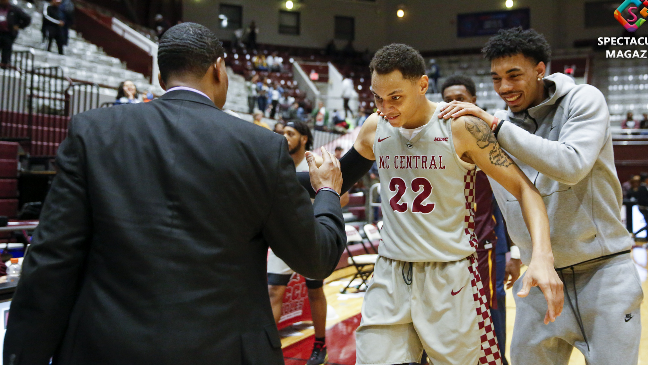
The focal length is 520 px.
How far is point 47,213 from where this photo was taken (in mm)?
1371

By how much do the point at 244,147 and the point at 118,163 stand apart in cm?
33

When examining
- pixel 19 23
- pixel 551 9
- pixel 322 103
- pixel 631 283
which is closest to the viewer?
pixel 631 283

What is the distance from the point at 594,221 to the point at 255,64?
21.1 m

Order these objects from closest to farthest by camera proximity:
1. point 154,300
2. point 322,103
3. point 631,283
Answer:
1. point 154,300
2. point 631,283
3. point 322,103

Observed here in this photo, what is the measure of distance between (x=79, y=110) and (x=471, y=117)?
10.1 metres

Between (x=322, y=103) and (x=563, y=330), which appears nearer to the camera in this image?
(x=563, y=330)

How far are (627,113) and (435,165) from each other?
1958cm

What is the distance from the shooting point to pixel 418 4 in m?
27.8

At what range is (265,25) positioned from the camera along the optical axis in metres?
26.3

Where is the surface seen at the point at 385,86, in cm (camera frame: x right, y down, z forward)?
(26, -41, 226)

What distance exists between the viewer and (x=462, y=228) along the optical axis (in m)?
2.27

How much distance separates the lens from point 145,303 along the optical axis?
1.33m

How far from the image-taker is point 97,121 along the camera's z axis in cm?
145

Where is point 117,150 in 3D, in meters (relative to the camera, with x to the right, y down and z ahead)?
(-0.55, -0.08, 1.40)

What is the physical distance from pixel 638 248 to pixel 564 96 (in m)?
11.2

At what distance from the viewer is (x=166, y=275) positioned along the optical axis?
1336 millimetres

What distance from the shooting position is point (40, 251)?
1.34 m

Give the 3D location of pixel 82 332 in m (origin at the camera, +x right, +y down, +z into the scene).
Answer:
(-0.62, 0.39, 1.36)

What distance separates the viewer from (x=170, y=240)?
1349 millimetres

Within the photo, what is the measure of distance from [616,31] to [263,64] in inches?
642

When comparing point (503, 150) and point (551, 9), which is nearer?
point (503, 150)

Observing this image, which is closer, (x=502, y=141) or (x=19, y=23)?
(x=502, y=141)
